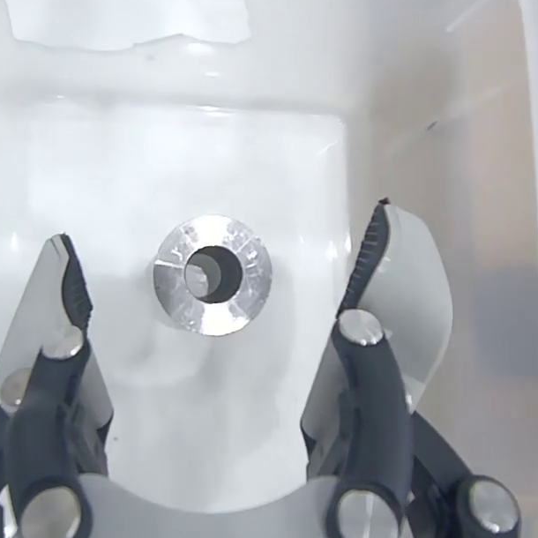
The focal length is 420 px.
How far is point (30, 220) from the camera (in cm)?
17.6
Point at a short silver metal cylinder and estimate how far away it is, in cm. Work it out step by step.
Pixel: (212, 272)
Endpoints: (152, 275), (272, 275)
Size in pixels = 272 - 152 = 120 px
True size ≈ 3.8 cm
Depth = focal length · true size / size in pixels = 420 · 3.8 / 120 = 13.3 cm
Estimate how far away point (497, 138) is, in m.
0.115
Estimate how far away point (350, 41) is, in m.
0.146
